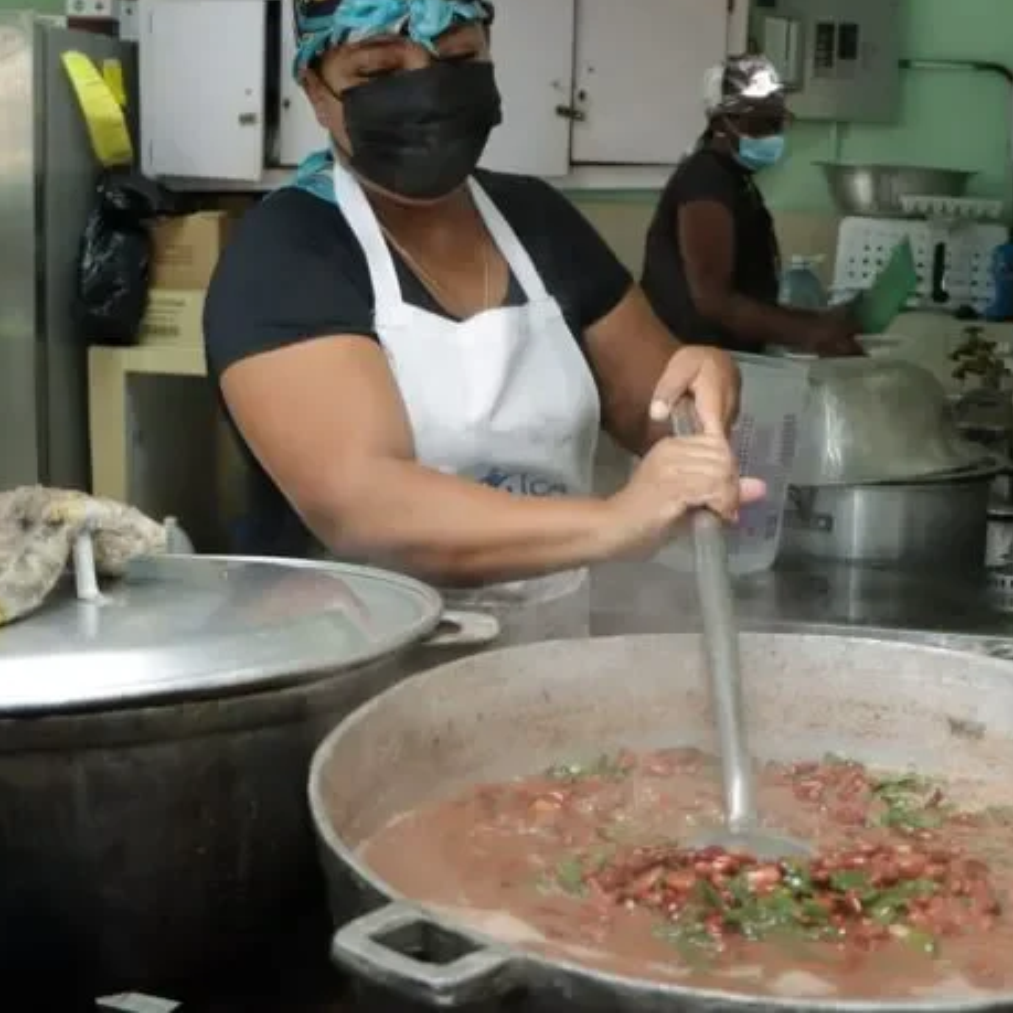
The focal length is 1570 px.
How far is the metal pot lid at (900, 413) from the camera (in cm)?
188.6
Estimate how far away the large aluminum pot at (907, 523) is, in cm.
191.4
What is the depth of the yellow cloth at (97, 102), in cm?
455.9
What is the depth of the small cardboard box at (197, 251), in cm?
457.0
